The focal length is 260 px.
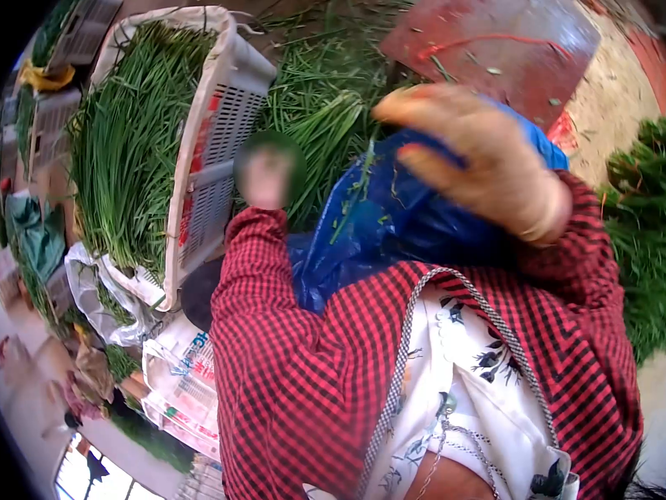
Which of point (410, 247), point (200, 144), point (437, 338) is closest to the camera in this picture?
point (437, 338)

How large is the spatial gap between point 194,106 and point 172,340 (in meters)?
0.747

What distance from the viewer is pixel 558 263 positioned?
0.138 m

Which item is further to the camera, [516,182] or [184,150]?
[184,150]

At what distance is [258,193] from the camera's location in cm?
47.3

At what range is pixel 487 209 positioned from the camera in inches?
6.09

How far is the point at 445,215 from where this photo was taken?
296 mm

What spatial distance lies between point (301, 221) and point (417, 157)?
542mm

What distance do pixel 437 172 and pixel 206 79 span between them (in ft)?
1.259

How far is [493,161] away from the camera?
0.423 ft

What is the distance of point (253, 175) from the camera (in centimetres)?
44.2

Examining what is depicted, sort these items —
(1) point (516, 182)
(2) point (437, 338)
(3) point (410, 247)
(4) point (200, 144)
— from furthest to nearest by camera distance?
(4) point (200, 144)
(3) point (410, 247)
(2) point (437, 338)
(1) point (516, 182)

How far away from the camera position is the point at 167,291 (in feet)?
1.638

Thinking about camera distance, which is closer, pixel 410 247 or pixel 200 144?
pixel 410 247

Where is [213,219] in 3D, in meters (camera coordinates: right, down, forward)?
(-0.327, -0.082, 0.639)

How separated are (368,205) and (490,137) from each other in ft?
1.026

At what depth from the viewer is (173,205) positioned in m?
0.405

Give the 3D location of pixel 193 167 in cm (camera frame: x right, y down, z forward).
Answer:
(-27.6, -15.9, 42.9)

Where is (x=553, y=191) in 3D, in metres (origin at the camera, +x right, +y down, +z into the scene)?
(0.160, -0.045, 0.131)

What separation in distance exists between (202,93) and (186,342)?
30.01 inches

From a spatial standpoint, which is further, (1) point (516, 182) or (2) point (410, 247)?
(2) point (410, 247)

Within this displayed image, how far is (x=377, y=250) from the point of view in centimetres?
34.4

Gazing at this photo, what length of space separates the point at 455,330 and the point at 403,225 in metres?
0.175
